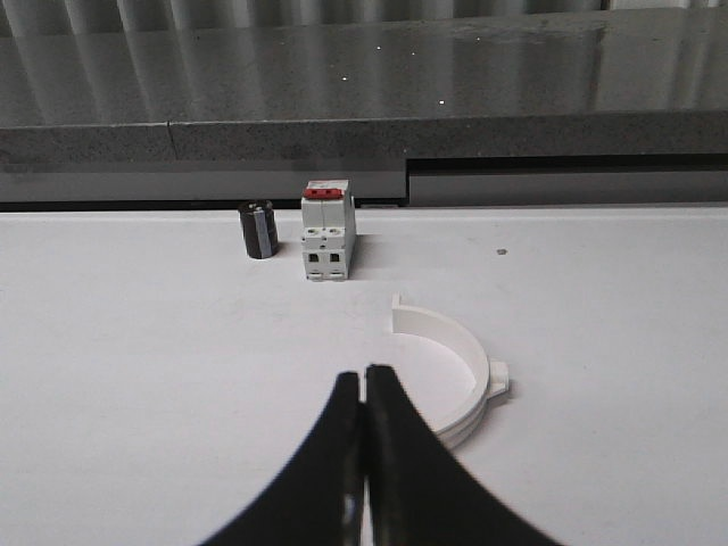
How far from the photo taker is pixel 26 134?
22.45 inches

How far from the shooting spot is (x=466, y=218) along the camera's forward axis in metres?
0.546

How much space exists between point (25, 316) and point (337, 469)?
45.2 centimetres

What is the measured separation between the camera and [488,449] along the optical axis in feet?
1.021

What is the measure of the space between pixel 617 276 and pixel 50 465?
412 mm

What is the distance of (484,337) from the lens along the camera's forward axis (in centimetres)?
39.4

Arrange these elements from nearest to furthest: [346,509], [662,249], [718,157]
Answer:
[346,509], [662,249], [718,157]

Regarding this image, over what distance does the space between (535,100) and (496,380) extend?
30.9cm

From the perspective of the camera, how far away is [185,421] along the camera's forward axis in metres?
0.343

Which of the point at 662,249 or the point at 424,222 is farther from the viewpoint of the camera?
the point at 424,222

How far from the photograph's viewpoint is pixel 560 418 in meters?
0.328

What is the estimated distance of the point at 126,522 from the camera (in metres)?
0.286

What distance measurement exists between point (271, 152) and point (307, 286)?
0.157m

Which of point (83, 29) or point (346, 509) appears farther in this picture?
point (83, 29)

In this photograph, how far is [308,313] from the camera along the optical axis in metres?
0.429

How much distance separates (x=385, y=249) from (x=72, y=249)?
0.298 m

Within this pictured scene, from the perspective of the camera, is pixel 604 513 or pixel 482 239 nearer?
pixel 604 513

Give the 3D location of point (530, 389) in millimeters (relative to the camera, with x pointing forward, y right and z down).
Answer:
(349, 106, 80)

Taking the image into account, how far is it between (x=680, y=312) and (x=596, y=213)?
157mm

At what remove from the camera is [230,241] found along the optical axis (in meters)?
0.533

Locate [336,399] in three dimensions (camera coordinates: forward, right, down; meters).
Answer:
(0.098, -0.004, 0.025)

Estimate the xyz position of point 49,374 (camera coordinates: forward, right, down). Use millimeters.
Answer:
(387, -213, 79)

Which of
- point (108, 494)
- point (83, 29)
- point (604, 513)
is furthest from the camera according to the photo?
point (83, 29)
